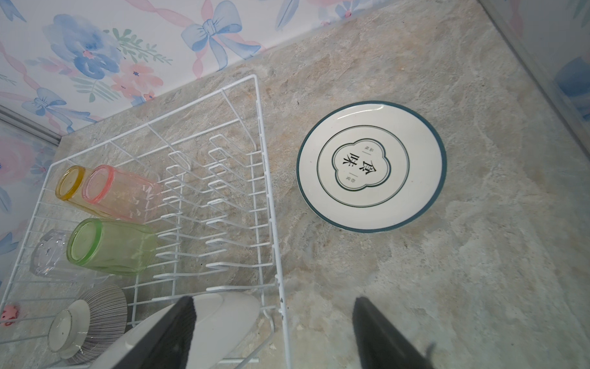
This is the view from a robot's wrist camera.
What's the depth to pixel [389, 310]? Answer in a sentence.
It's about 0.263 m away.

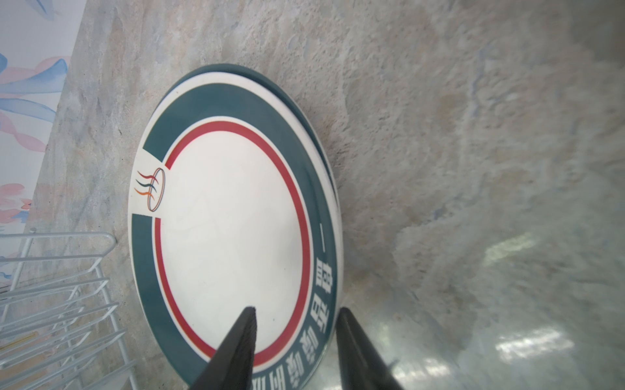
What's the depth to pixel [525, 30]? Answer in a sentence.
It's about 0.076 m away.

